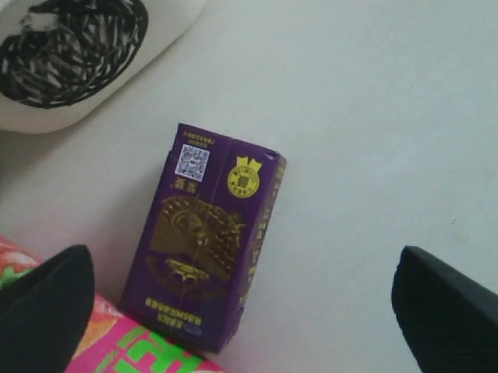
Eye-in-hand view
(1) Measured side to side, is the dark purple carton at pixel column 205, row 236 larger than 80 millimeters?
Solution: Nope
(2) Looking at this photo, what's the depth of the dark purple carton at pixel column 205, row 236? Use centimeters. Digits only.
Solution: 15.9
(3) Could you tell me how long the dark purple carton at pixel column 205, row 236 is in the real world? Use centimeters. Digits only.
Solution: 8.5
